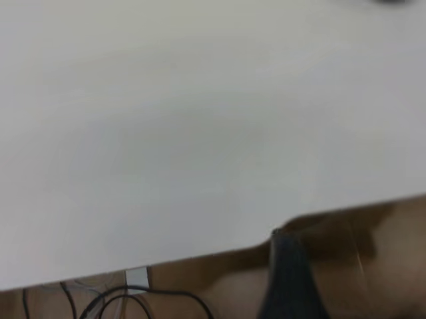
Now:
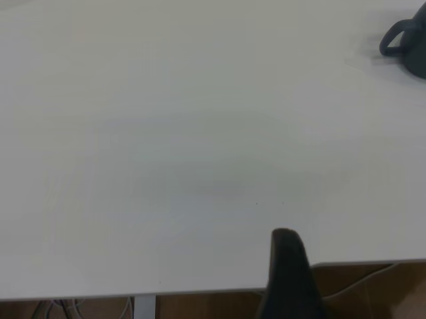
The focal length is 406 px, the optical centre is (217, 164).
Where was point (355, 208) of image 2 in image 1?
[330, 156]
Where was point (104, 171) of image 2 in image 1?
[66, 149]
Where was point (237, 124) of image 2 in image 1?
[202, 81]
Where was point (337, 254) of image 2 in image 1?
[316, 206]
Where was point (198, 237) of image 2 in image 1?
[175, 206]
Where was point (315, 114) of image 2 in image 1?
[282, 61]
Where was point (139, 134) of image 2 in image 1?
[97, 104]
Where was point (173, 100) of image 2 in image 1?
[129, 61]
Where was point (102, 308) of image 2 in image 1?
hidden
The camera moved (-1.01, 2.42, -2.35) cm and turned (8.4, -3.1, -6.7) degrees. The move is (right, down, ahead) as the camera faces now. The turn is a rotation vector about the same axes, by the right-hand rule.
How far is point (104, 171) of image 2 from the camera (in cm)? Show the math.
Match in image 1: (66, 149)
Lens distortion: small
Corrected for the turn = (66, 149) rotated by (-8.4, 3.1, 6.7) degrees = (89, 192)
Parallax in y = 192 − 171 = 21 px
Pixels from centre = 192 − 164 = 28 px
Depth = (focal length × move down − pixels from centre × move ahead) ÷ parallax = (406 × 2.42 − 28 × (-2.35)) ÷ 21 = (982.52 − (-65.8)) ÷ 21 = 1048.32 ÷ 21 = 49.9 cm
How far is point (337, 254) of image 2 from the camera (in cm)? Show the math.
Match in image 1: (316, 206)
Lens distortion: small
Corrected for the turn = (316, 206) rotated by (-8.4, 3.1, 6.7) degrees = (333, 282)
Parallax in y = 282 − 254 = 28 px
Pixels from centre = 282 − 164 = 118 px
Depth = (focal length × move down − pixels from centre × move ahead) ÷ parallax = (406 × 2.42 − 118 × (-2.35)) ÷ 28 = (982.52 − (-277.3)) ÷ 28 = 1259.82 ÷ 28 = 45.0 cm
